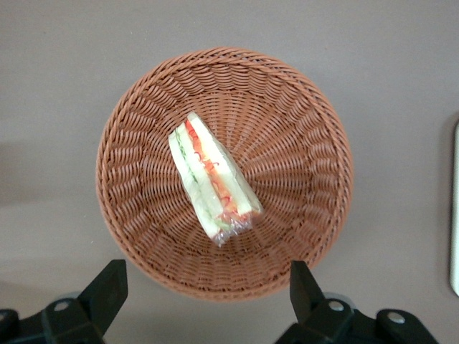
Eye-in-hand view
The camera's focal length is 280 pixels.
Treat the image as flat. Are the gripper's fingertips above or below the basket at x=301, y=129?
Below.
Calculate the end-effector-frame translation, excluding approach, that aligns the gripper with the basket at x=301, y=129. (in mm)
99 millimetres right, 78 millimetres up.
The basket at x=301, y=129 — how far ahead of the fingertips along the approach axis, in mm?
192 millimetres.
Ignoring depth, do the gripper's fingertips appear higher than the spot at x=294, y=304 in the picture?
Yes.
